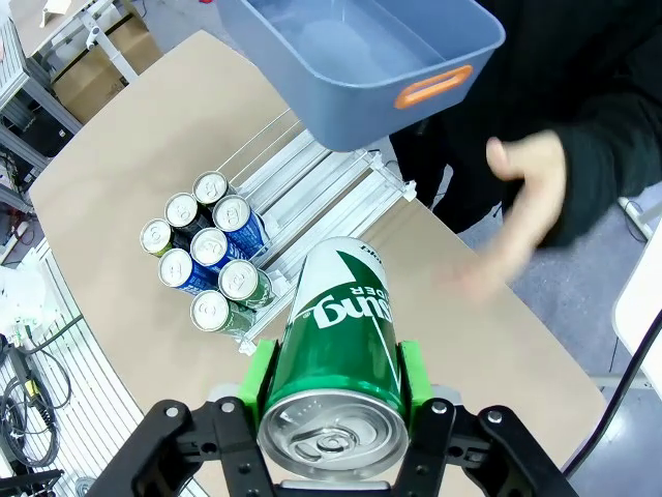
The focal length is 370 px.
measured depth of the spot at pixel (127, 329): 0.596 m.
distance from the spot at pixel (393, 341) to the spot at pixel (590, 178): 0.266 m.
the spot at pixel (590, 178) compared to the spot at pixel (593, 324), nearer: The spot at pixel (590, 178).
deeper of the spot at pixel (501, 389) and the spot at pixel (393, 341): The spot at pixel (501, 389).
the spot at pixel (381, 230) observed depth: 0.599 m.
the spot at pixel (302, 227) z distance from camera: 0.610 m.
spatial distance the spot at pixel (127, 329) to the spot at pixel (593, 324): 1.761 m.
